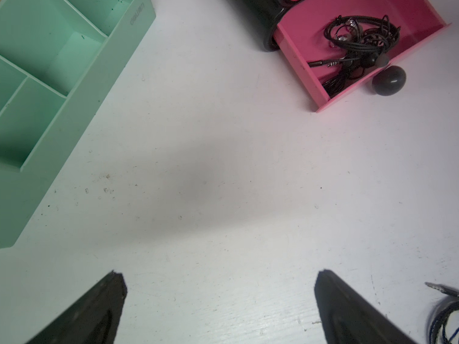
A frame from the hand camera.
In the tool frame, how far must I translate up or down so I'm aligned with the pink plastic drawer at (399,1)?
up: 144 millimeters
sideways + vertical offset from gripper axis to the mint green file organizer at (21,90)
left: 188 millimeters; up: 61 millimeters
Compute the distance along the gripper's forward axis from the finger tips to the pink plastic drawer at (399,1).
250 millimeters
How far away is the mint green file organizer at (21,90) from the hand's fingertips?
242 millimeters
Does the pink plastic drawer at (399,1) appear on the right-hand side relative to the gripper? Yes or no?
yes
